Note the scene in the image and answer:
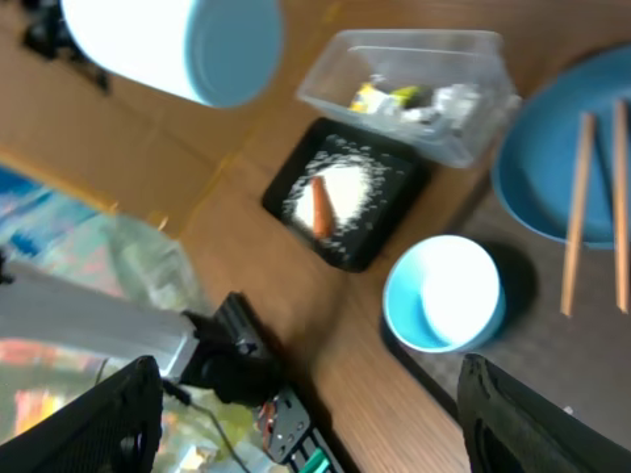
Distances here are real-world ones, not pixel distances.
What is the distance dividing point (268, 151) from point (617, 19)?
0.599 meters

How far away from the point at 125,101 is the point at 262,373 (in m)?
0.630

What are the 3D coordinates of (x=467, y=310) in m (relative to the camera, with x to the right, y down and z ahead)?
(0.153, 0.075, 0.437)

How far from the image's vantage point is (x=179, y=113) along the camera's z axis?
35.62 inches

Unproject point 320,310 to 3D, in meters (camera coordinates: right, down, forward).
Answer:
(0.006, 0.102, 0.591)

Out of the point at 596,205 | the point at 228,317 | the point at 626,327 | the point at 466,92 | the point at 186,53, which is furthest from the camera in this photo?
the point at 228,317

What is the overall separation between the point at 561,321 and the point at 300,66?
2.554ft

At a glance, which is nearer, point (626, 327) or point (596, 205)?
point (626, 327)

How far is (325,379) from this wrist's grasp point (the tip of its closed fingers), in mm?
464

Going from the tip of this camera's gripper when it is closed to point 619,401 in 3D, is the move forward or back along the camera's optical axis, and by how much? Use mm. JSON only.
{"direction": "forward", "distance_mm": 236}

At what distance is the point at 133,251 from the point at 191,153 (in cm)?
27.8

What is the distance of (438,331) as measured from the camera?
1.478 ft

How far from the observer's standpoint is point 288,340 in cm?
61.0

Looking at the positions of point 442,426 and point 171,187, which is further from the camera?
point 171,187

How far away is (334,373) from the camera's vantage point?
20.86 inches

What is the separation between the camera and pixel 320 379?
21.28 inches

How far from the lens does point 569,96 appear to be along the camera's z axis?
1.443ft

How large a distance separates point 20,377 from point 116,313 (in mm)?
851

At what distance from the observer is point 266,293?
69.0 cm

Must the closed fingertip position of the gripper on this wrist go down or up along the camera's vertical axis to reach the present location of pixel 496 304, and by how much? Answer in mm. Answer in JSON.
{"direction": "down", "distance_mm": 25}

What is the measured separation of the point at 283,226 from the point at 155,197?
0.384 meters

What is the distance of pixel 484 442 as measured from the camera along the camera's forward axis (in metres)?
0.080

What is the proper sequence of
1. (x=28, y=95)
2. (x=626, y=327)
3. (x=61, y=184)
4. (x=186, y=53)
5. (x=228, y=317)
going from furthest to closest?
(x=61, y=184)
(x=28, y=95)
(x=228, y=317)
(x=626, y=327)
(x=186, y=53)

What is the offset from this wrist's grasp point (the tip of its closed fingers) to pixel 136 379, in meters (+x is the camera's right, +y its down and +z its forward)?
(-0.034, -0.005, -0.008)

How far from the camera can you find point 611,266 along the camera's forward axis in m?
0.373

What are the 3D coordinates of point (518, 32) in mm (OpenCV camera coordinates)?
(266, -268, 562)
